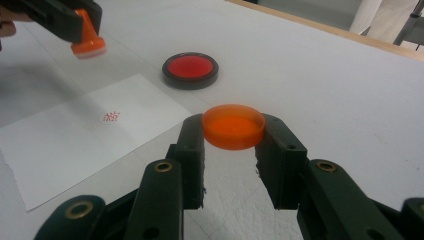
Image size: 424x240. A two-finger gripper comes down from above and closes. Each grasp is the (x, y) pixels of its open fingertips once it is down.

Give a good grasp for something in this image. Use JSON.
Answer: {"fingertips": [[154, 73], [226, 71]]}

